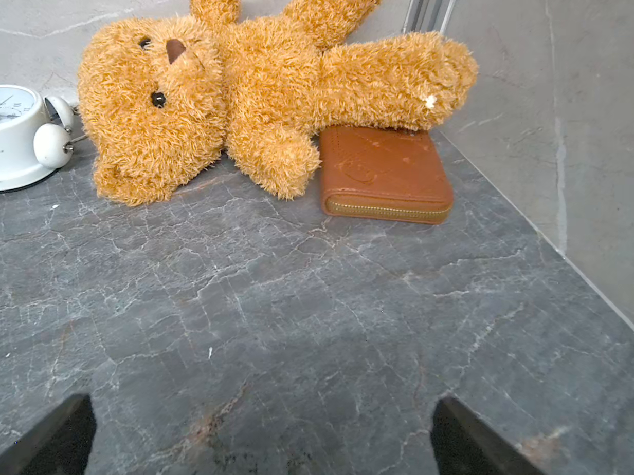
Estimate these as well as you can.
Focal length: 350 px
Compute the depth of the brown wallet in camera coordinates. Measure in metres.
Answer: 0.284
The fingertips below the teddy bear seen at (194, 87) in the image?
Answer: yes
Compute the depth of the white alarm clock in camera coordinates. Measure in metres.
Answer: 0.258
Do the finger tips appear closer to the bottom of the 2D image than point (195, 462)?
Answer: no
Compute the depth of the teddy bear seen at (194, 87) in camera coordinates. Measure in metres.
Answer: 0.250
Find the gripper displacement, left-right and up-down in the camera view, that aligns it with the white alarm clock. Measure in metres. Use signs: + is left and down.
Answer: [+0.200, -0.020]
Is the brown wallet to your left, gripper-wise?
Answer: no
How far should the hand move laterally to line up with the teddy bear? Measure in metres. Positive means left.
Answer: +0.055
